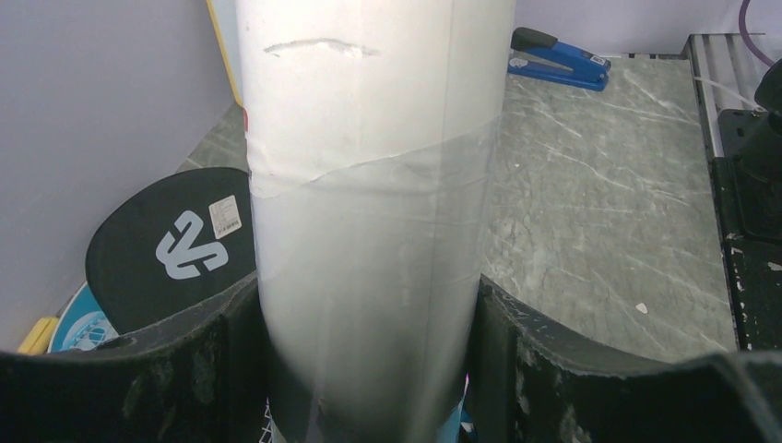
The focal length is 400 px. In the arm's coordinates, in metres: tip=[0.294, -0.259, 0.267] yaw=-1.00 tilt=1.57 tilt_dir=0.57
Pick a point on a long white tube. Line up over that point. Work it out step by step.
Long white tube: pixel (373, 76)
Where the gripper would land: (373, 270)
Error right in the image ~ 0.017 m
Error up in the image ~ -0.014 m (measured in the arm's xy plane; from this camera angle, the point appears above the landing spot)
Image right, in the arm's axes = (cos(yaw), sin(yaw)) = (cos(-1.00), sin(-1.00)) = (0.540, -0.841)
Image up, in the arm's axes = (-sin(yaw), cos(yaw)) = (0.841, 0.540)
Move = error right * image right + error up * image up = 0.017 * (0.540, -0.841) + (-0.014) * (0.841, 0.540) = (-0.003, -0.022) m
Target = tip + move = (0.294, -0.259) + (-0.003, -0.022) = (0.291, -0.281) m
Distance to move = sqrt((-0.003)**2 + (-0.022)**2) = 0.022 m
Lined up before the move (within 0.02 m)? 0.022 >= 0.02, so no
